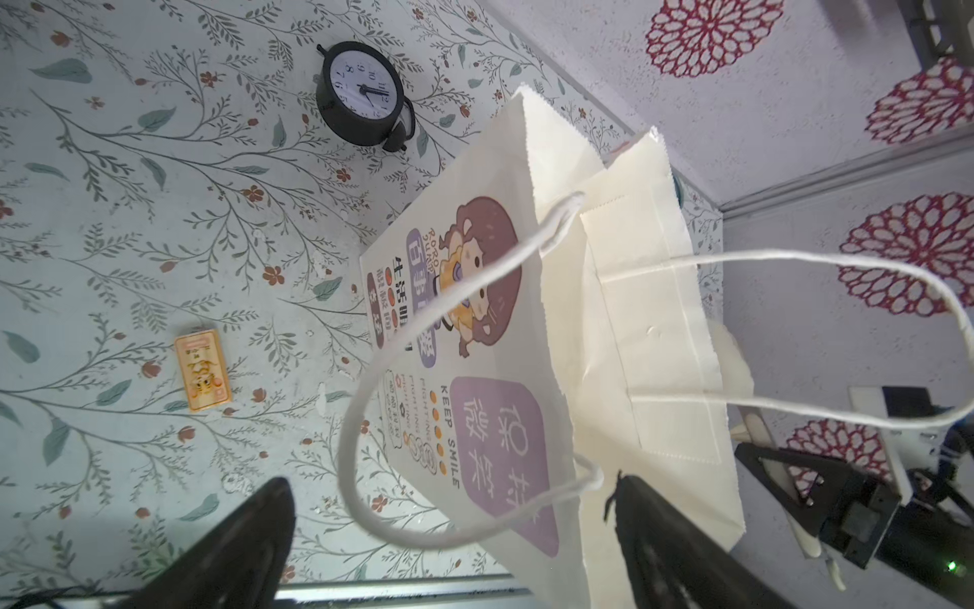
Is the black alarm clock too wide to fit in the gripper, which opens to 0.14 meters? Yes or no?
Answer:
No
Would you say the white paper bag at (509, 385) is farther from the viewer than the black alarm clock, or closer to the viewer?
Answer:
closer
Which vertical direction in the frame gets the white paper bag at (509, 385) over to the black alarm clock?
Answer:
up
